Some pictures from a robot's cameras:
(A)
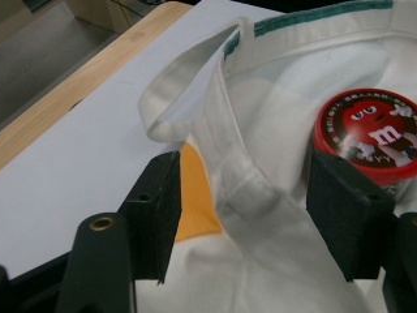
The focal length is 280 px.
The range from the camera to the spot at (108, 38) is 1579 mm.
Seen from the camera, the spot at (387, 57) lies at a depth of 231 mm.
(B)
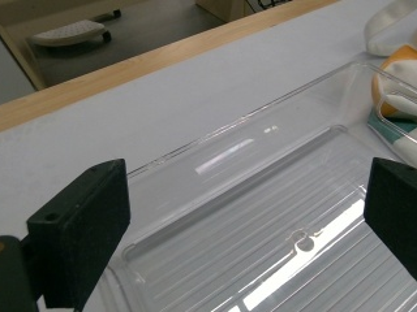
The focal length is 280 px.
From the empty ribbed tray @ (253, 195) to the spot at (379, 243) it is 106 mm.
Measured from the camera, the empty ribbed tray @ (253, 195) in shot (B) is 253 mm away.
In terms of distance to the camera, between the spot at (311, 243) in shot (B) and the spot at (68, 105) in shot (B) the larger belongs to the spot at (68, 105) in shot (B).
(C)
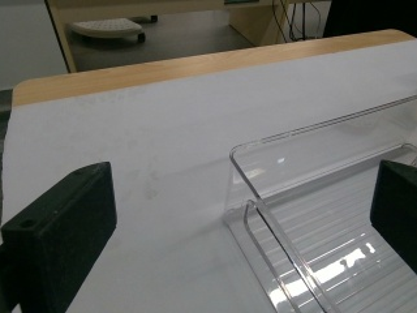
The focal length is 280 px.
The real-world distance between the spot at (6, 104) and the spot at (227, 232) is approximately 1482 mm.
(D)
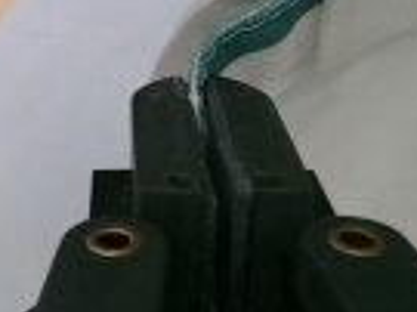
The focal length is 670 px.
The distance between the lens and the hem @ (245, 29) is 115 mm.
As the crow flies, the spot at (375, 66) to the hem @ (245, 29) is 59 mm.
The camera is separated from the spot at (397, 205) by 188 mm.
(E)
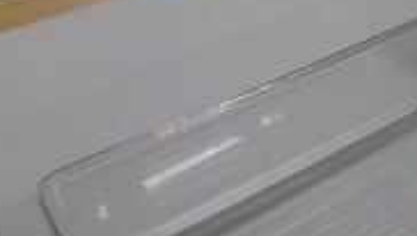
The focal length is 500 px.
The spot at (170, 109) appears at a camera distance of 321 mm.
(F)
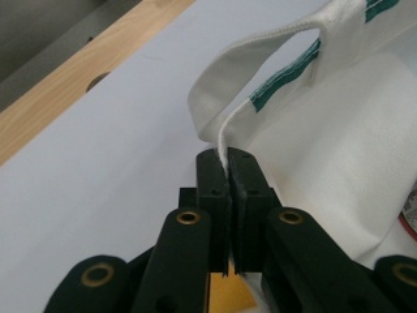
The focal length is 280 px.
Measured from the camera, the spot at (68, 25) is 1391 mm away.
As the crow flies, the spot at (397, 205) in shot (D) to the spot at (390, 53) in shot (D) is 45 mm.
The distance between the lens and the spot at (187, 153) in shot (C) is 302 mm.
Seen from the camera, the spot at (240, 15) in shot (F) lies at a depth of 312 mm.
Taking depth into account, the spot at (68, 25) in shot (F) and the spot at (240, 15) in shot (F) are 1407 mm apart.
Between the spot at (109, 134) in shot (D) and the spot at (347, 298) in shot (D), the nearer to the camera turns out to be the spot at (347, 298) in shot (D).
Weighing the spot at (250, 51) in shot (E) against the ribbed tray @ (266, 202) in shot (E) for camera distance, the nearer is the ribbed tray @ (266, 202) in shot (E).
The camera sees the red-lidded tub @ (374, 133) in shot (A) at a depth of 161 mm.
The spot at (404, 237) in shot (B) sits 78 mm from the camera.
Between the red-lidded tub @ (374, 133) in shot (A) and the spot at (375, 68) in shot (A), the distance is 99 mm.
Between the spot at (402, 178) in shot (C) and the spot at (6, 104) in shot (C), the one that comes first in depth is the spot at (402, 178) in shot (C).
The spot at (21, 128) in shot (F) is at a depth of 306 mm.
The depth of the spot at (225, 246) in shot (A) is 181 mm.
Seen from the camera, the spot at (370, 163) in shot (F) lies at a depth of 169 mm.
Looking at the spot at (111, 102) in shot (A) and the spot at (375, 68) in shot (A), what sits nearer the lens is the spot at (375, 68) in shot (A).
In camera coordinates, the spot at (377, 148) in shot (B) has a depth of 273 mm.
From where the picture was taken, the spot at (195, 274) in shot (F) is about 55 mm away.
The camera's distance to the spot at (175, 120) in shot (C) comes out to 338 mm.
